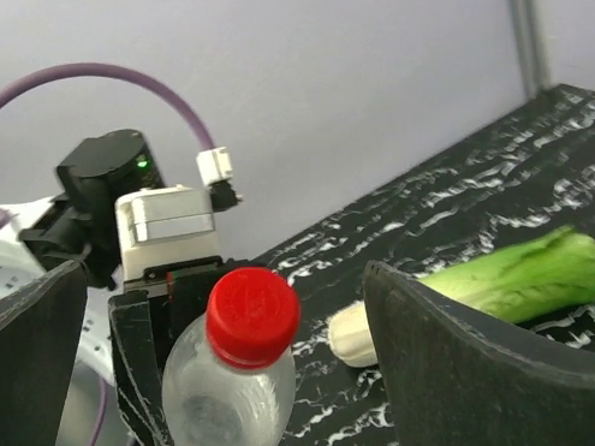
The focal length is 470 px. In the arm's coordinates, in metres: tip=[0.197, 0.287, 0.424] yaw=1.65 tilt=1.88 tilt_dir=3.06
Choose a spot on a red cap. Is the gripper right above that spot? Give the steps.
Red cap: pixel (254, 308)
Going straight down, the gripper lands at: (249, 309)
Offset right in the image ≈ 0.001 m
Offset up in the image ≈ 0.002 m
Image right, in the arm's axes = (cos(yaw), sin(yaw)) = (cos(1.65), sin(1.65)) = (-0.079, 0.997)
Image up, in the arm's axes = (-sin(yaw), cos(yaw)) = (-0.997, -0.079)
Move = offset right × image right + offset up × image up = 0.001 × (-0.079, 0.997) + 0.002 × (-0.997, -0.079) = (-0.002, 0.001) m
Target = tip + move = (0.197, 0.287) + (-0.002, 0.001) = (0.195, 0.288) m
Length of the move = √((-0.002)² + 0.001²) = 0.002 m
Lined up (within 0.02 m)? 0.002 < 0.02, so yes
